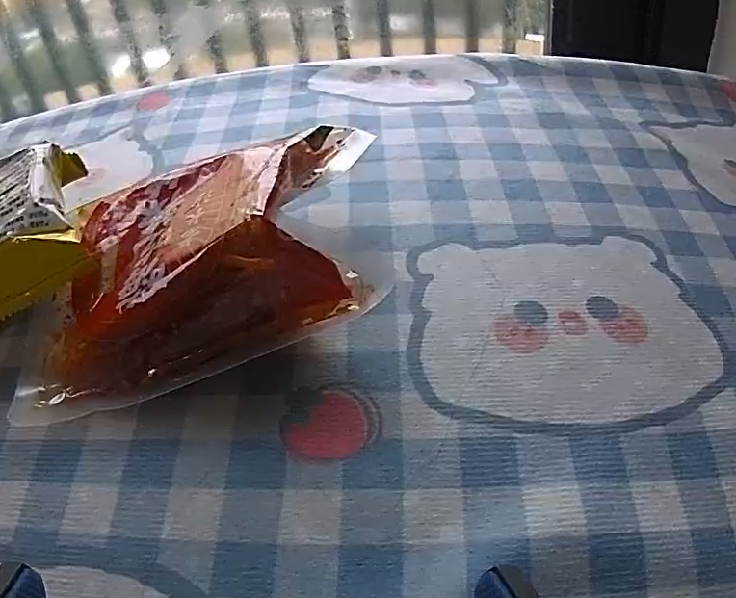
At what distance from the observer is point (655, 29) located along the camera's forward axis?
42.8 cm

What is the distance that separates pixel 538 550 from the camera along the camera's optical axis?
12.4 centimetres

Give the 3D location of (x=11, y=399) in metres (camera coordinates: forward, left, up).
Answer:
(0.163, 0.113, -0.029)

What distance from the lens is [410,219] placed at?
0.699ft

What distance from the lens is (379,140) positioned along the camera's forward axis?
0.255 meters

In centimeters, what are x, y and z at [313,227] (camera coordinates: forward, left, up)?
(21.2, 1.9, 2.6)

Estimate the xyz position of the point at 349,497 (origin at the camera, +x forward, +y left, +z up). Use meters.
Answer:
(0.137, 0.004, -0.047)

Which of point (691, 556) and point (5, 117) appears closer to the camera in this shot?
point (691, 556)

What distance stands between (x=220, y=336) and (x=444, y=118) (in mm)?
163

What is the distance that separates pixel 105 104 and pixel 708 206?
0.321 meters

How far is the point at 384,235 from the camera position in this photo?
0.207 meters

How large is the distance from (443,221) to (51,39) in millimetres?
495

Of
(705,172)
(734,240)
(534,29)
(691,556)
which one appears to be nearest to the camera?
(691,556)

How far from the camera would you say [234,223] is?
0.521ft

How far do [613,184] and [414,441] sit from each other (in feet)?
0.486

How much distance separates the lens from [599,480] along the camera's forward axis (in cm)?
13.7

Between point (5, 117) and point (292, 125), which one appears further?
point (5, 117)

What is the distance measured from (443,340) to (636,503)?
7.1 centimetres

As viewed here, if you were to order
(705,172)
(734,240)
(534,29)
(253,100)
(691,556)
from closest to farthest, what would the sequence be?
(691,556) → (734,240) → (705,172) → (253,100) → (534,29)

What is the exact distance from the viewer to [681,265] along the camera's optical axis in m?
0.194

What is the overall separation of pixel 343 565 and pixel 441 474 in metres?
0.033

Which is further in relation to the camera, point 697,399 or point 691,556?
point 697,399

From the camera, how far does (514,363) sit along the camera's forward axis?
0.541ft
